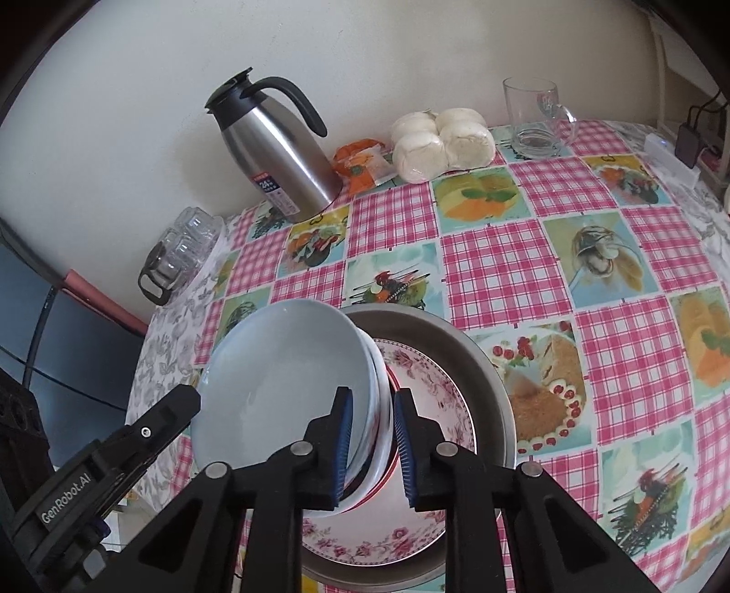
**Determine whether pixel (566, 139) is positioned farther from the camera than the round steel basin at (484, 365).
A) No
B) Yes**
B)

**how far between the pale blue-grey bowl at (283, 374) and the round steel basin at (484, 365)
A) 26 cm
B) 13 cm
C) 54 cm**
B)

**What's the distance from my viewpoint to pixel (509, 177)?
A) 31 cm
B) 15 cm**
A)

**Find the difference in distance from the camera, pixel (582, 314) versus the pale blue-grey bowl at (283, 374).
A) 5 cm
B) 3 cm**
A)

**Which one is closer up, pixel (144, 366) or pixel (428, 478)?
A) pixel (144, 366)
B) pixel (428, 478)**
B)

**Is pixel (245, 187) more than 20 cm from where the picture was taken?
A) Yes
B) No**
A)

